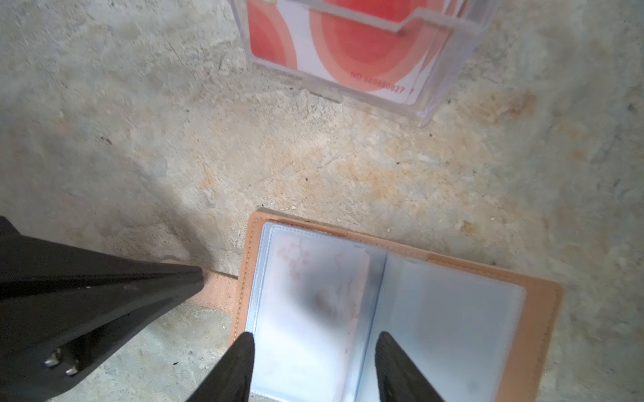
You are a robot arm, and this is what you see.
How much distance separates the camera from the tan card holder located at [543, 313]?
A) 24 centimetres B) 11 centimetres C) 50 centimetres
B)
At what distance from the camera does the faint pink-patterned card located at [313, 278] appear?
A) 22 centimetres B) 4 centimetres C) 13 centimetres D) 8 centimetres
C)
Report the depth value at point [175, 144].
A) 8 centimetres B) 4 centimetres C) 15 centimetres
C)
Is the red-and-white card located at [349, 41] less than 6 centimetres away from where the picture was taken?
A) No B) Yes
A)
closest to cam between point [87, 167] and point [355, 249]?
A) point [355, 249] B) point [87, 167]
A)
